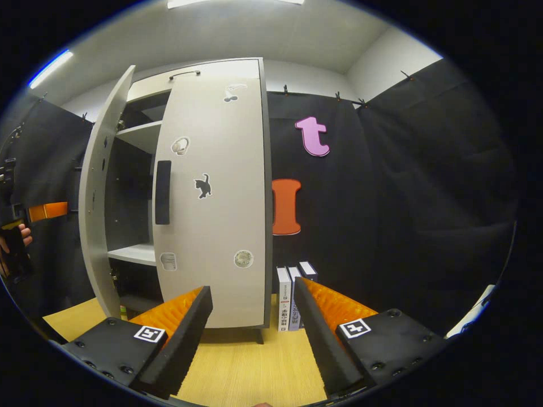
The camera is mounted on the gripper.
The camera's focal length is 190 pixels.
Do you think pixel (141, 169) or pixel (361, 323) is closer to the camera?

pixel (361, 323)

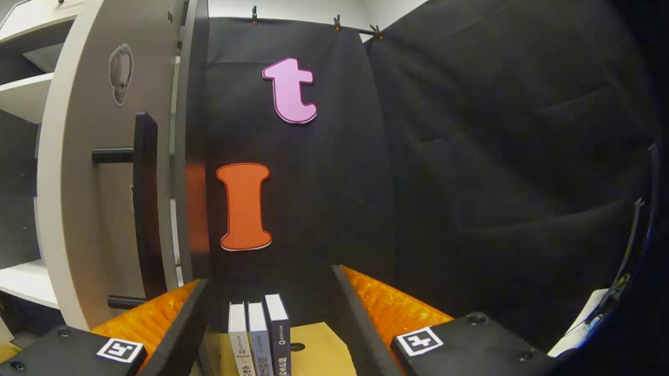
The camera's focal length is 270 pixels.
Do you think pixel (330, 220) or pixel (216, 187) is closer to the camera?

pixel (216, 187)

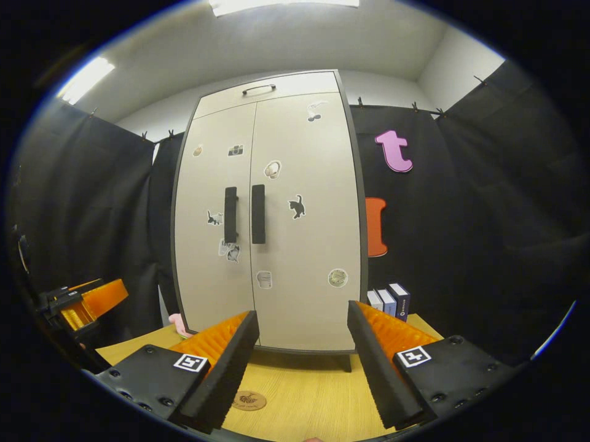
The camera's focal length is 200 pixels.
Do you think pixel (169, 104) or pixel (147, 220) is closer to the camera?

pixel (147, 220)

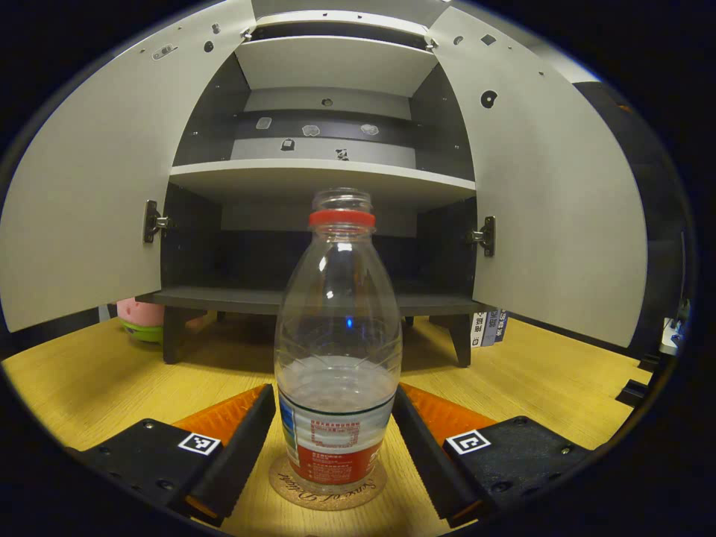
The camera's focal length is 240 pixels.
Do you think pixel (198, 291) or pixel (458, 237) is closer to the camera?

pixel (198, 291)

